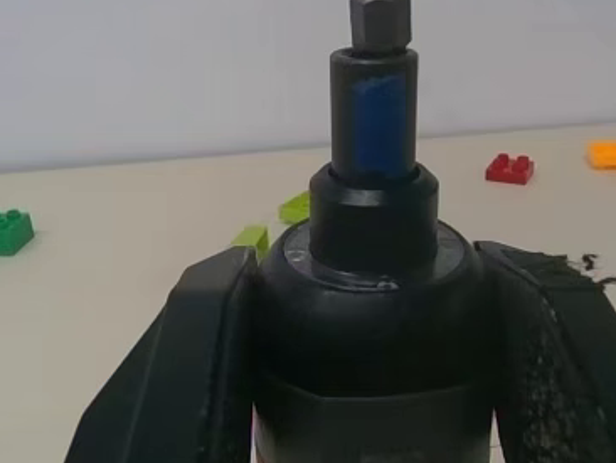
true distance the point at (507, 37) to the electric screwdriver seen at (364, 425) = 616 mm
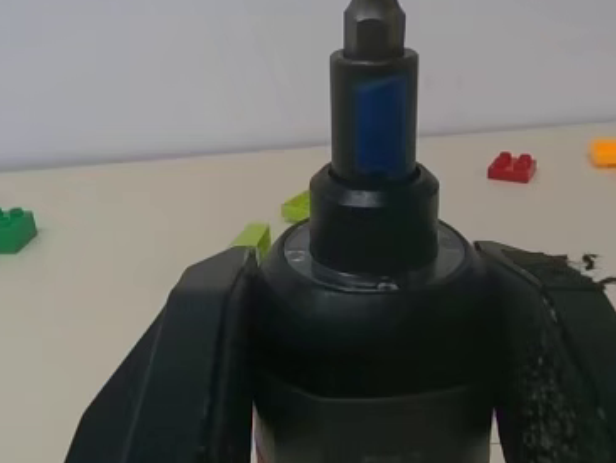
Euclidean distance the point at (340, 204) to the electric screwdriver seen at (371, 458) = 31 mm
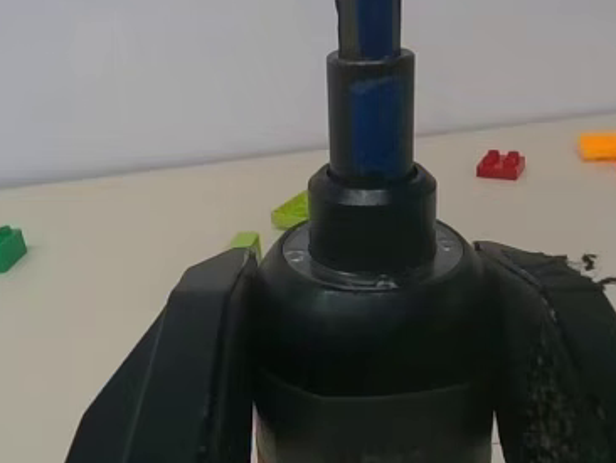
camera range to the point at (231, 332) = 73 mm
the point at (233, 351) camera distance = 72 mm
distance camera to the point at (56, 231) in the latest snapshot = 536 mm
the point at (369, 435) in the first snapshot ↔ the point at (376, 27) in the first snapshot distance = 49 mm
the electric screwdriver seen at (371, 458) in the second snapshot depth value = 81 mm
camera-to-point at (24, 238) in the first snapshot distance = 496 mm
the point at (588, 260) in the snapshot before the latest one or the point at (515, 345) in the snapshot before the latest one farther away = the point at (588, 260) in the snapshot before the latest one
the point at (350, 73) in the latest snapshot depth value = 77 mm
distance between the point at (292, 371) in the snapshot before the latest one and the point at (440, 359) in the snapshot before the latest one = 18 mm
